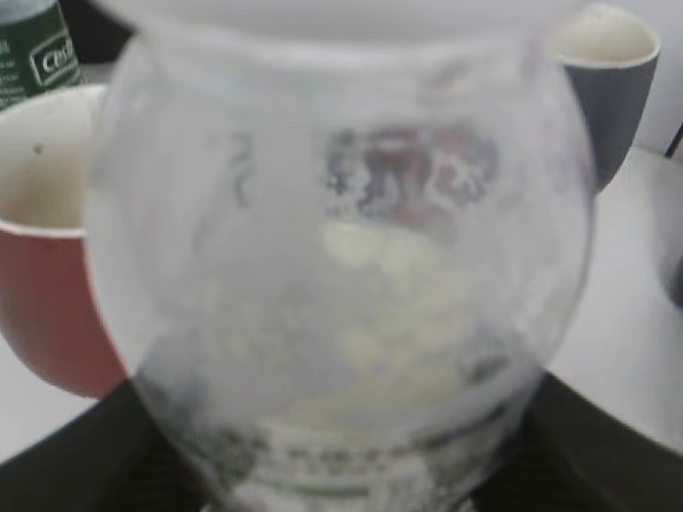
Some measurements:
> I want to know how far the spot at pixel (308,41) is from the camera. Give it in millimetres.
It's roughly 290 millimetres from the lens.
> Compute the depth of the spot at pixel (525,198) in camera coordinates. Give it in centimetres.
It's about 22 centimetres away.
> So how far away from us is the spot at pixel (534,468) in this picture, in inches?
Looks like 3 inches.
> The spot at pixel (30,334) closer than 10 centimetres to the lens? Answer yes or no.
No
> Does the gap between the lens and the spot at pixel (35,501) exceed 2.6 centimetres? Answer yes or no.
Yes
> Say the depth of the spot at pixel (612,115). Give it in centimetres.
The camera is 25 centimetres from the spot at pixel (612,115).
